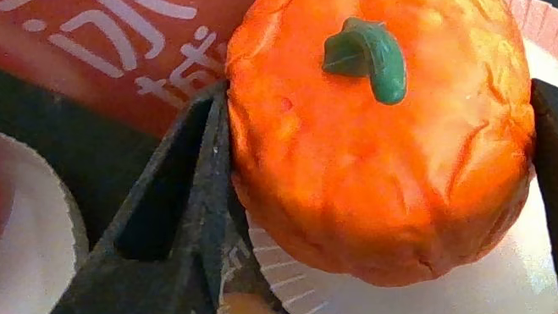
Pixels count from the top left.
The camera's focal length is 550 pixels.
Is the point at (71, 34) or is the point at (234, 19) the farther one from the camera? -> point at (234, 19)
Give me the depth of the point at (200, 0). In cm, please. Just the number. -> 11.8
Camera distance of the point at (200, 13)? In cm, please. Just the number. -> 12.0
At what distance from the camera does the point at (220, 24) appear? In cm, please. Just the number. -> 12.8
